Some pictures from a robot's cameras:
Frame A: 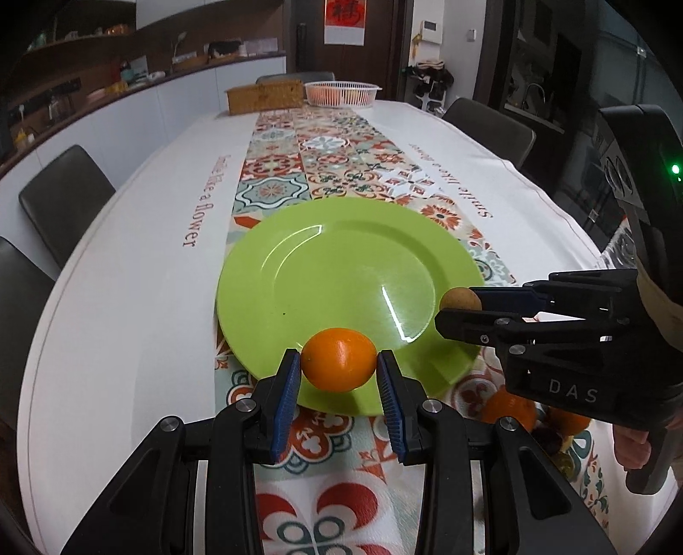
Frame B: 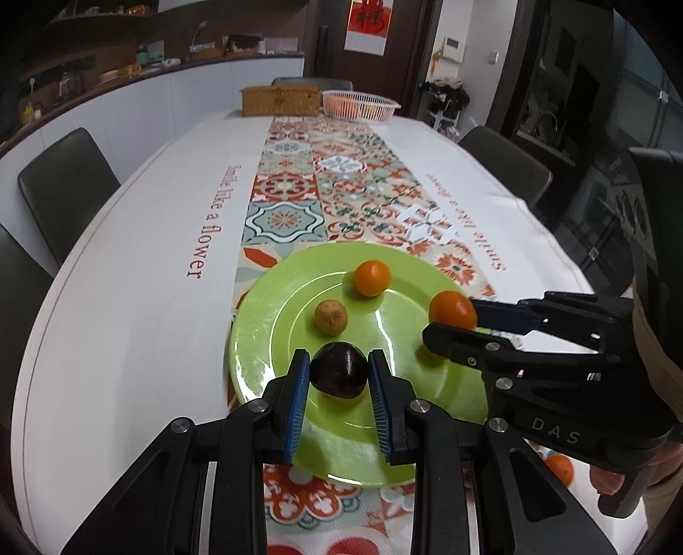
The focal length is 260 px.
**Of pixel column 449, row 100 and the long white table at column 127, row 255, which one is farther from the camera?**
pixel column 449, row 100

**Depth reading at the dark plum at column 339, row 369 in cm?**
11.2

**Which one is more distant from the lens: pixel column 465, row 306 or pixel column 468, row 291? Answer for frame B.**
pixel column 468, row 291

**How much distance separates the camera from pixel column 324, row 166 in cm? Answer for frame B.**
43.2

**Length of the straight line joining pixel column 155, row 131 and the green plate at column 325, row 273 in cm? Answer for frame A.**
175.0

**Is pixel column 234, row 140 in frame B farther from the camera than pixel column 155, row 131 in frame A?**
no

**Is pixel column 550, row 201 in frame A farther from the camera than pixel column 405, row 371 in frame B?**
yes

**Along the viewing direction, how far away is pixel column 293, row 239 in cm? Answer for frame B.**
29.0

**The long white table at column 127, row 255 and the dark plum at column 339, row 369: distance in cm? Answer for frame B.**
30.3

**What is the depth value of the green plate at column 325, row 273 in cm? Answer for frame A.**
22.1

